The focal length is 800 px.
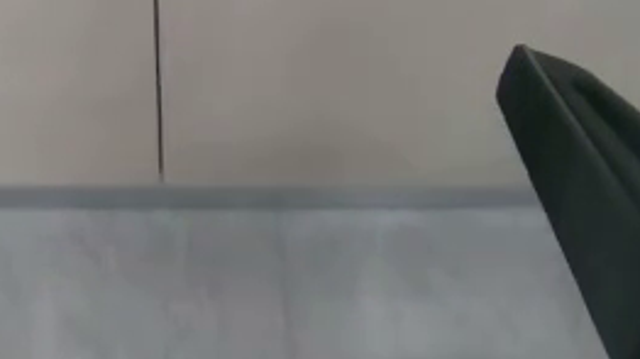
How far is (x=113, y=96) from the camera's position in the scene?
0.665 metres

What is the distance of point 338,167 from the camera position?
79.3cm

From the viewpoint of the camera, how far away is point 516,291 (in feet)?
3.025

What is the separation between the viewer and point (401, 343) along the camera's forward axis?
867 millimetres

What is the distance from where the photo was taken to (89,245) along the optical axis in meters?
0.878

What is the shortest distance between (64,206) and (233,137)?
28.0cm

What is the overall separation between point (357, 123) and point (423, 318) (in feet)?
0.843

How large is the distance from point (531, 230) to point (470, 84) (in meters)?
0.314

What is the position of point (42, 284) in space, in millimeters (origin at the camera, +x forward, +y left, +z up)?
(842, 302, -116)

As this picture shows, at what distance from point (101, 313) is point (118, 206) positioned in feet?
0.444

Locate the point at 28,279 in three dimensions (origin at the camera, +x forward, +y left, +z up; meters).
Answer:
(0.842, 0.319, -0.112)

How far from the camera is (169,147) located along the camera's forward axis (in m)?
0.735

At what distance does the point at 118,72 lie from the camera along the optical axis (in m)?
0.639

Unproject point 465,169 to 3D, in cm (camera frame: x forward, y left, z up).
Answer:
(81.9, -13.6, 1.2)

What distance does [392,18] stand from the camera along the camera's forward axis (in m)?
0.632

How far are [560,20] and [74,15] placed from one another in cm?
37.8

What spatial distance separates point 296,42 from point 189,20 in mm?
90

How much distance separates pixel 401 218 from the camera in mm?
961
